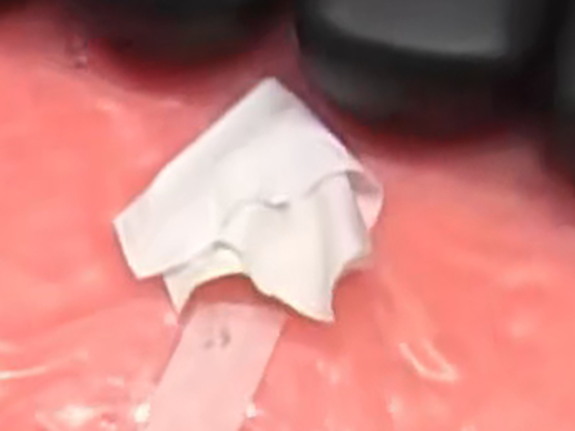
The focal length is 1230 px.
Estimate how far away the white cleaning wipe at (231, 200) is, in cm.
27.4
